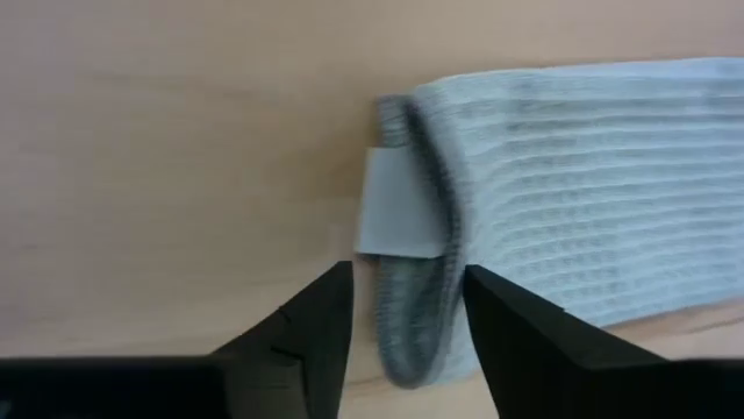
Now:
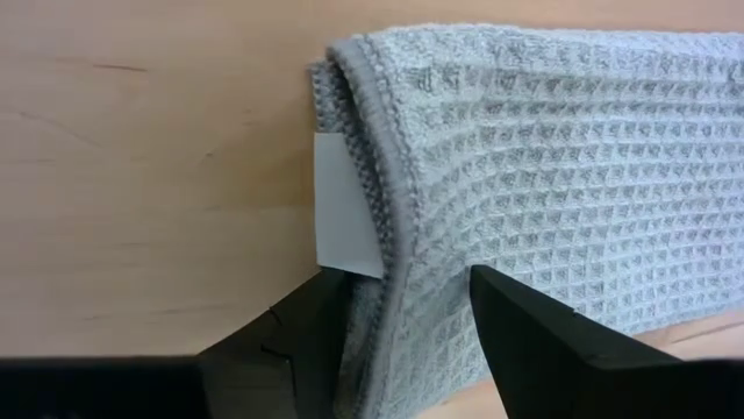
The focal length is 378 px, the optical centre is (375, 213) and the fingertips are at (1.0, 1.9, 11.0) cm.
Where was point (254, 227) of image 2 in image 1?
[322, 213]
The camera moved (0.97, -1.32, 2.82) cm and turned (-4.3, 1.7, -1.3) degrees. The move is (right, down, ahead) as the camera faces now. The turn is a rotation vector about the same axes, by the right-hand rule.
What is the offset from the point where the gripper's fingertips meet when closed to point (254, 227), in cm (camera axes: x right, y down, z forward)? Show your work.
In image 1: (322, 213)
Lens distortion: small
Corrected for the turn = (322, 213) rotated by (4.3, -1.7, 1.3) degrees = (311, 183)
Disparity in x = 311 − 254 = 57 px
Pixels from centre = 311 − 375 = -64 px
Depth = (focal length × move right − pixels from centre × move ahead) ÷ disparity = (378 × 0.97 − (-64) × 2.82) ÷ 57 = (366.66 − (-180.48)) ÷ 57 = 547.14 ÷ 57 = 9.6 cm
Right of the camera = (x − centre x) × depth ÷ focal length = (254 − 375) × 9.6 ÷ 378 = -3.1 cm
Down from the camera = (y − centre y) × depth ÷ focal length = (227 − 213) × 9.6 ÷ 378 = 0.4 cm
From the fingertips = (right, down, depth) − fingertips = (-3.1, 0.4, 9.6) − (1.0, 1.9, 11.0) = (-4.1, -1.5, -1.4) cm
Would the fingertips close on that exact spot? no
